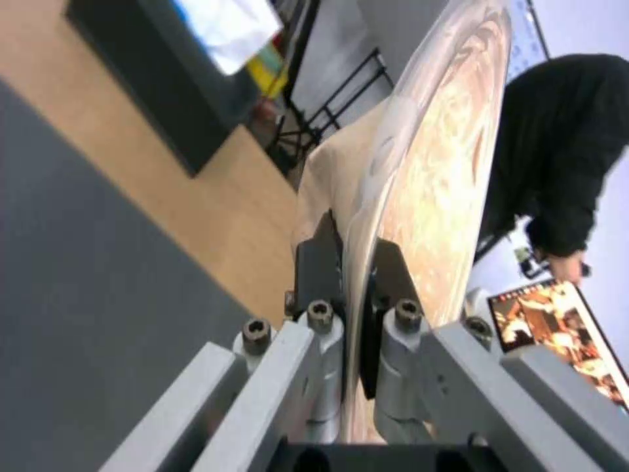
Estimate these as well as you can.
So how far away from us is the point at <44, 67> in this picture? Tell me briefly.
From where the picture was taken, the point at <44, 67> is about 32.0 cm away.
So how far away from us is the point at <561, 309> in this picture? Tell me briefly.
From where the picture was taken, the point at <561, 309> is about 146.4 cm away.
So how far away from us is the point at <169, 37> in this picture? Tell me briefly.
From where the picture was taken, the point at <169, 37> is about 35.3 cm away.
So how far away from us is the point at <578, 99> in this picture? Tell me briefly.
From where the picture was taken, the point at <578, 99> is about 86.7 cm away.
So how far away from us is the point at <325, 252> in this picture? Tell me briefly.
From where the picture was taken, the point at <325, 252> is about 12.4 cm away.
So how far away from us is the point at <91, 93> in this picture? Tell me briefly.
From where the picture was taken, the point at <91, 93> is about 35.2 cm away.
